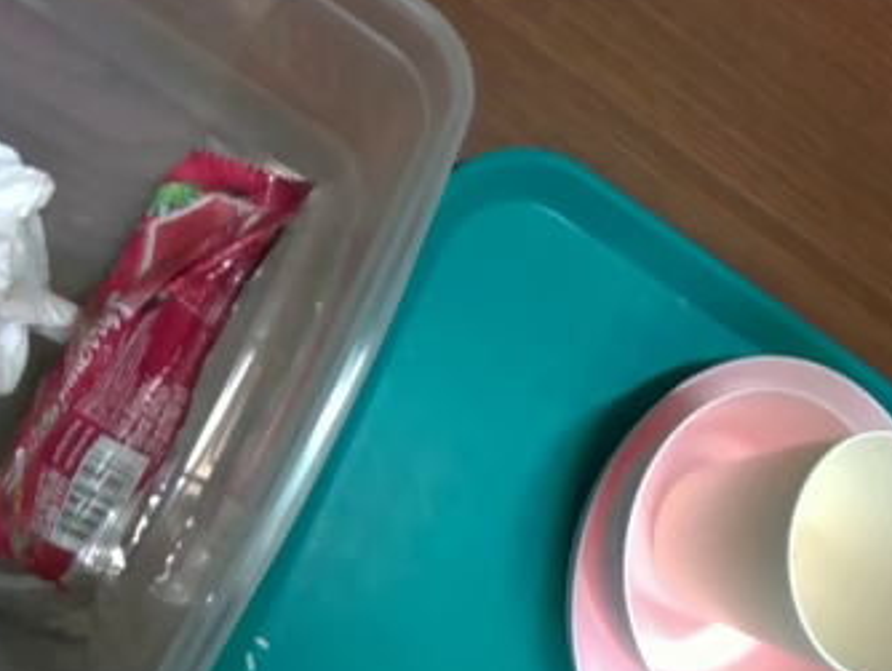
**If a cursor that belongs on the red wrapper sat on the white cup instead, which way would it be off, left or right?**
right

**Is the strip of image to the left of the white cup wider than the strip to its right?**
yes

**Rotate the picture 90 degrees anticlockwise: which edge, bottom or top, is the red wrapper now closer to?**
bottom

